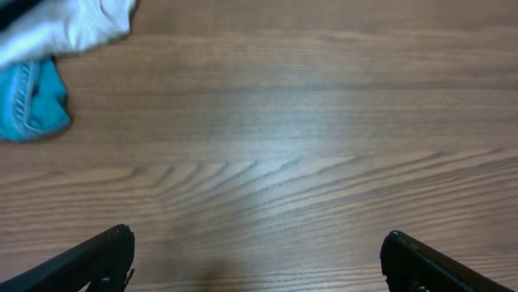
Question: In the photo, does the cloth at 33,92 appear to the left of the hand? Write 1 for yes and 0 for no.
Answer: 1

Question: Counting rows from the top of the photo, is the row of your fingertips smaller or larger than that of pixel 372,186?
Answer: larger

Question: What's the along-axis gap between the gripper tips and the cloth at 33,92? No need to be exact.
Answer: 0.21 m

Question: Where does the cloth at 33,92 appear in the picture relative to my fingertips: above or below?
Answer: above

